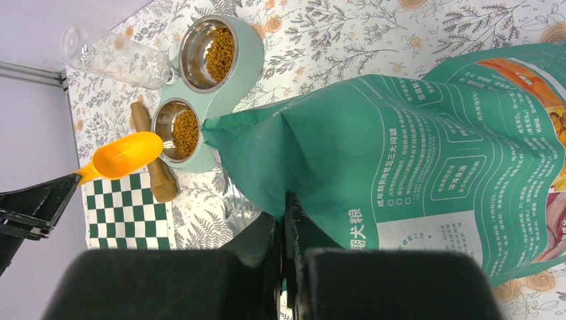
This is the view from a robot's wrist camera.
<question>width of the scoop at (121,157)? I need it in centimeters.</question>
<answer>Approximately 5.9 cm</answer>
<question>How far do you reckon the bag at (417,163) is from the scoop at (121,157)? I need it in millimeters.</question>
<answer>Approximately 471 mm</answer>
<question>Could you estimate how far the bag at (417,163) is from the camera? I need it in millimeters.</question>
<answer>Approximately 165 mm</answer>
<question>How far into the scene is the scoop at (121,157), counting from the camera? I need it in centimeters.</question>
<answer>Approximately 47.9 cm</answer>
